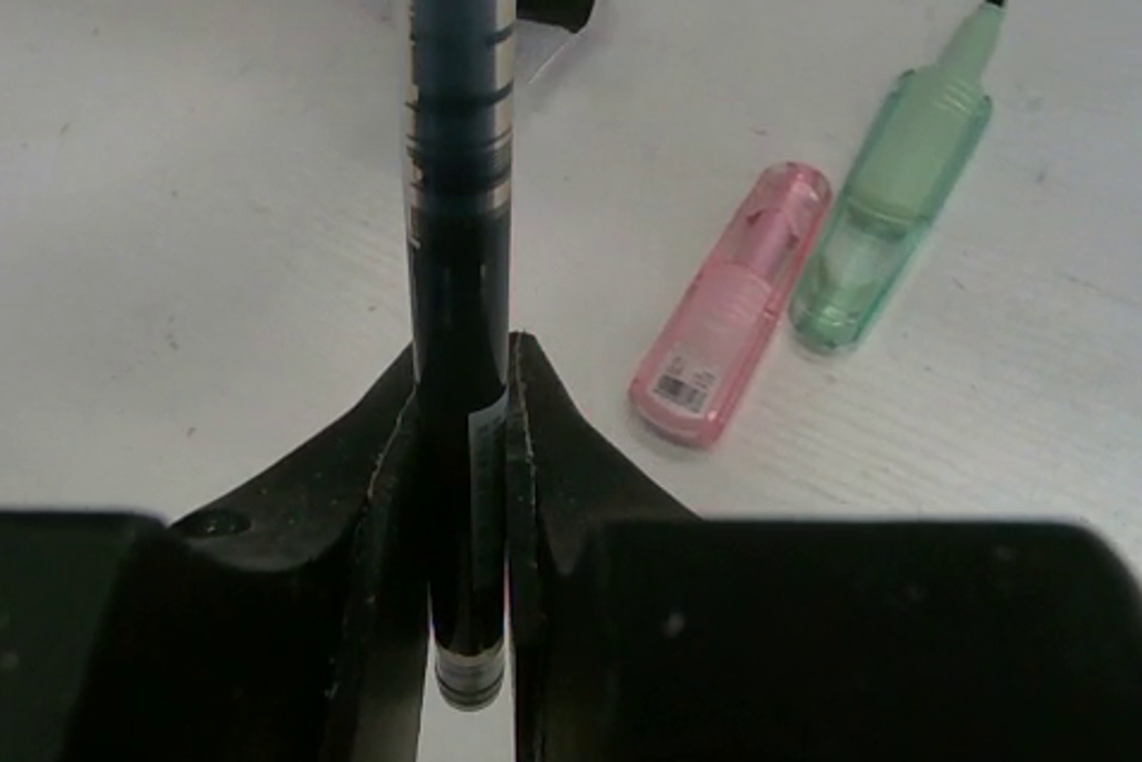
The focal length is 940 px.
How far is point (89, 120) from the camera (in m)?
0.367
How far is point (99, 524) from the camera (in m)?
0.034
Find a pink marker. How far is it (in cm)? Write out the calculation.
Position in the image: (689, 385)
Edge pixels: (664, 434), (799, 164)
Span in pixels = sqrt((799 - 664)^2 + (434 - 164)^2) = 302 px
True span: about 8.6 cm
Depth = focal length * true span / span in pixels = 940 * 8.6 / 302 = 26.8 cm
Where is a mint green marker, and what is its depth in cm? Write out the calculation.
Position in the image: (923, 139)
Edge pixels: (862, 148), (946, 193)
Span in pixels = sqrt((946 - 862)^2 + (193 - 148)^2) = 95 px
True span: about 2.5 cm
Depth = focal length * true span / span in pixels = 940 * 2.5 / 95 = 24.7 cm
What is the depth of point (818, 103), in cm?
28.0
